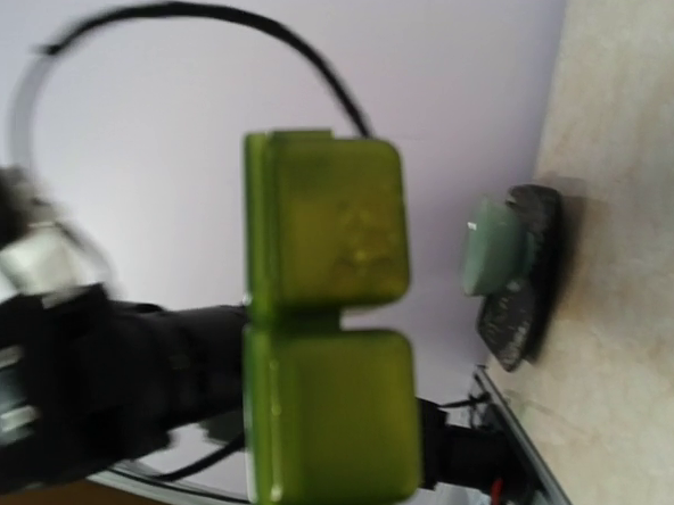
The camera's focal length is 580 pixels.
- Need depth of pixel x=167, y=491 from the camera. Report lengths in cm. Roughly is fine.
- about 81 centimetres
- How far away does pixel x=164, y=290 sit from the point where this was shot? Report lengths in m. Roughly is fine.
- about 0.80 metres
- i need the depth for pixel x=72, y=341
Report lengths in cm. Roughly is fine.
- about 19 centimetres
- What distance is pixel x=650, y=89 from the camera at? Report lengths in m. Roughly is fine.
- about 0.43 metres
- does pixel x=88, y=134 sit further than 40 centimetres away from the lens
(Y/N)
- Y
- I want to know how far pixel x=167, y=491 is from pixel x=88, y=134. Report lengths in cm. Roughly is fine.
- about 54 centimetres
